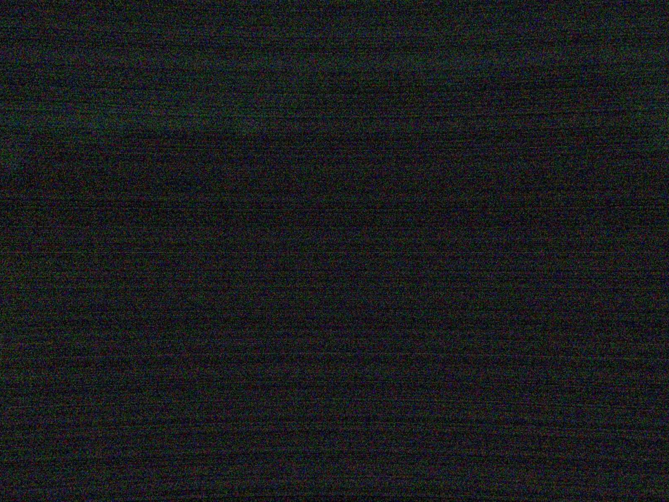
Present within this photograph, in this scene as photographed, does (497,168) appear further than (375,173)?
No

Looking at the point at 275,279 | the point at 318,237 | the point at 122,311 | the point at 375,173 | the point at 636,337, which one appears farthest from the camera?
the point at 375,173

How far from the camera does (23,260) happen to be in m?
37.0

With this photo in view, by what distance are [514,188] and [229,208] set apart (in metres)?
16.7

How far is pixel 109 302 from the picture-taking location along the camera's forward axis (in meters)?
15.2

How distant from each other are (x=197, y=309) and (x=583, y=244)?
47.0 feet

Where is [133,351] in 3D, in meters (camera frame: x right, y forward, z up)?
(-3.46, 6.97, -1.67)

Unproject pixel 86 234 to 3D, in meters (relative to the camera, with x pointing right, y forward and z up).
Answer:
(-21.64, 35.42, 1.43)

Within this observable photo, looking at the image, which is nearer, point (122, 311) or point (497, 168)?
point (122, 311)

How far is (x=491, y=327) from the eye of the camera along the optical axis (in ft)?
31.1

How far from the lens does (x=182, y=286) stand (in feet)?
62.4

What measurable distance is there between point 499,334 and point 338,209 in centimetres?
1410

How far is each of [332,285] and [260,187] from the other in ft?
50.4

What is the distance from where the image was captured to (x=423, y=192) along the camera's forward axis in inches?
824

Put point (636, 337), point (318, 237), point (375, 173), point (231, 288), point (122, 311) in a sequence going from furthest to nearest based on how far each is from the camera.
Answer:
point (375, 173)
point (318, 237)
point (231, 288)
point (122, 311)
point (636, 337)

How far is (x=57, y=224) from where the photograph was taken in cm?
4207

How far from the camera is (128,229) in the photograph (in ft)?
98.2

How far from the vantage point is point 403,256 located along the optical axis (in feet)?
56.9

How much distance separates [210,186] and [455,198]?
19754mm

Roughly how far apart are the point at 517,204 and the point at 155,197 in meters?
26.9

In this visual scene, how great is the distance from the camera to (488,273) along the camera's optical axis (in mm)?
16024

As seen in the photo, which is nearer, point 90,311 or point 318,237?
point 90,311

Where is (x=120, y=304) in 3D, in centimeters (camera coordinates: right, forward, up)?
(-762, 1438, -184)
